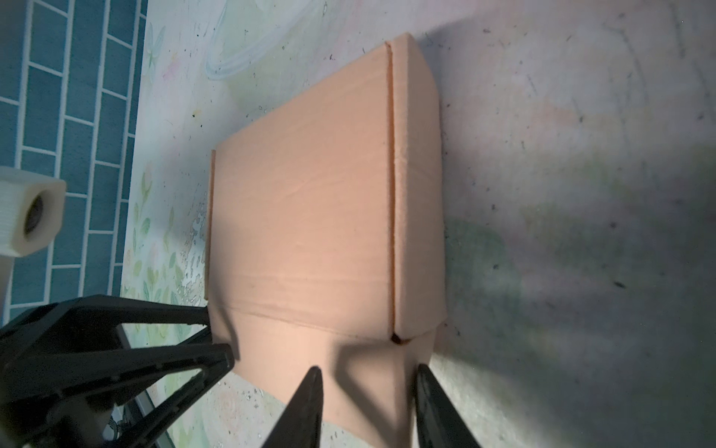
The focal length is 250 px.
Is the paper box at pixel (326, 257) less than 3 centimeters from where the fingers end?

No

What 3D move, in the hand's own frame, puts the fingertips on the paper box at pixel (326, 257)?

Left 1.4 centimeters, up 3.2 centimeters, forward 2.9 centimeters

